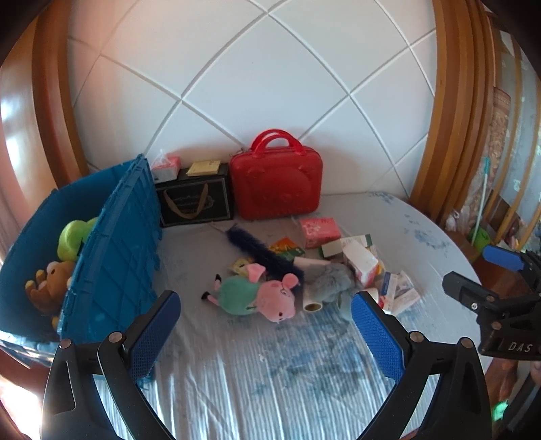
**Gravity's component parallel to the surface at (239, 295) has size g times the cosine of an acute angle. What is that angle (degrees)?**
62

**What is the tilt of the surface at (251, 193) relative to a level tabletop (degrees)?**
89

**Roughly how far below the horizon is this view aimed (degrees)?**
38

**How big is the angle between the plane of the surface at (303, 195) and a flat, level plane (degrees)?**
88

